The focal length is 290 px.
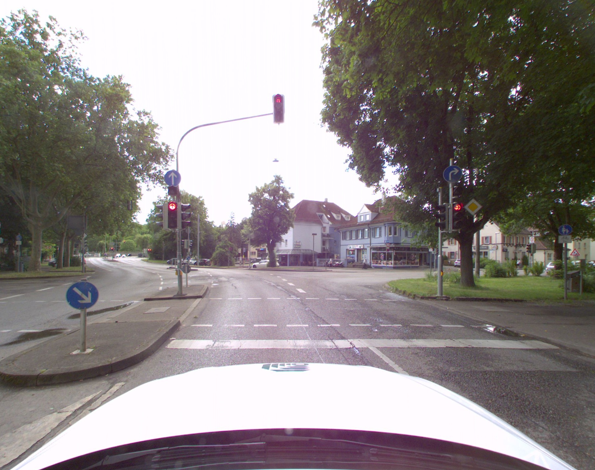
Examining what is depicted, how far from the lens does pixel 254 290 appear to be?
12522 millimetres

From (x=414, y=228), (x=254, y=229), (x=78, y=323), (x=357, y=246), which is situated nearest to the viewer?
(x=78, y=323)

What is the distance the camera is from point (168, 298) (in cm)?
991

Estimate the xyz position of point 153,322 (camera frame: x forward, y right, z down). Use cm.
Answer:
(574, -303, 181)

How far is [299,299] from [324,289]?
10.7 feet

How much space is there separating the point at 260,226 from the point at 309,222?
18730 mm

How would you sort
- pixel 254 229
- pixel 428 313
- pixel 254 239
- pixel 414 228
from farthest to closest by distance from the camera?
1. pixel 254 239
2. pixel 254 229
3. pixel 414 228
4. pixel 428 313

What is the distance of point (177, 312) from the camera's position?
24.0 feet

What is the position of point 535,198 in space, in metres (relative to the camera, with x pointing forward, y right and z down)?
(25.10, 19.46, -2.92)

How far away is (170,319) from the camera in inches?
237

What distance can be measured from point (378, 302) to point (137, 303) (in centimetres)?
816

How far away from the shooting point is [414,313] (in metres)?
7.91

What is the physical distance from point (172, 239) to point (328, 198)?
39881mm

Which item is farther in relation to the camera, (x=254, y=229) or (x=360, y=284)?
(x=254, y=229)

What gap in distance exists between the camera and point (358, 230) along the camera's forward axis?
168ft

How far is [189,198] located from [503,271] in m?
65.6

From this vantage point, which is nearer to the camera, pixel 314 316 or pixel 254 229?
pixel 314 316

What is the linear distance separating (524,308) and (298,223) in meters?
48.9

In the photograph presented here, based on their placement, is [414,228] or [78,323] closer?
[78,323]

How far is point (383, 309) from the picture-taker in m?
8.45

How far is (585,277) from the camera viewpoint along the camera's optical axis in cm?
1414

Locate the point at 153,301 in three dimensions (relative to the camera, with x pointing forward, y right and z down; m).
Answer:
(9.50, -5.00, 2.27)

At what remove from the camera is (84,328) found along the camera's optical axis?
5.45 metres
